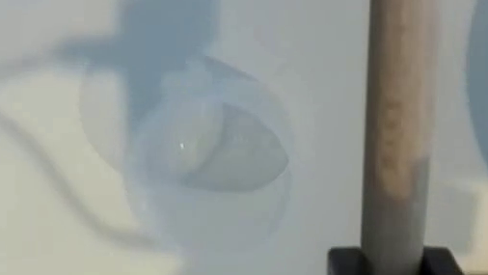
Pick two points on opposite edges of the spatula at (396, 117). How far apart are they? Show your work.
Physical size ≈ 1.3 cm
Edge pixels: (367, 116), (431, 120)
Size in pixels = √((431 − 367)² + (120 − 116)²) = 64 px
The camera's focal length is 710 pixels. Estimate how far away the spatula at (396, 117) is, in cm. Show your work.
Depth = focal length × physical size / size in pixels = 710 × 1.3 / 64 = 14.4 cm
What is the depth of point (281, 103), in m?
0.33
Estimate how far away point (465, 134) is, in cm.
32.0
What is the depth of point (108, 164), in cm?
34.6
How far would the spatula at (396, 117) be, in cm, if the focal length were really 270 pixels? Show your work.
Depth = focal length × physical size / size in pixels = 270 × 1.3 / 64 = 5.5 cm
